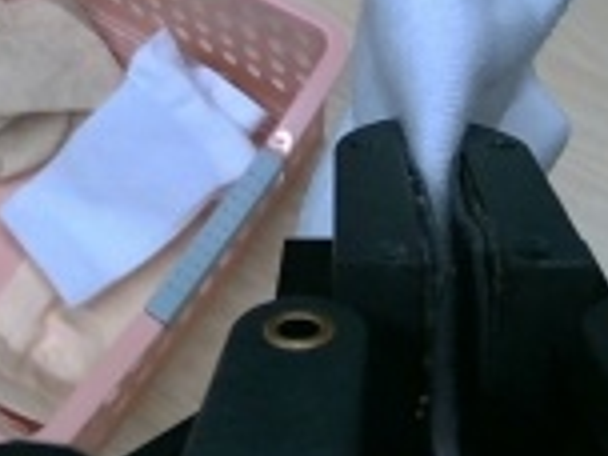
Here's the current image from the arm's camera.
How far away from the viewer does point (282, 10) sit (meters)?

approximately 0.38 m

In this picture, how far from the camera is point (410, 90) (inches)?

approximately 5 in

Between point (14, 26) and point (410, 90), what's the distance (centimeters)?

approximately 38 cm

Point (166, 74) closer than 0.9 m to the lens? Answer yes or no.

yes

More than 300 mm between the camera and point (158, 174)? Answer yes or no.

yes

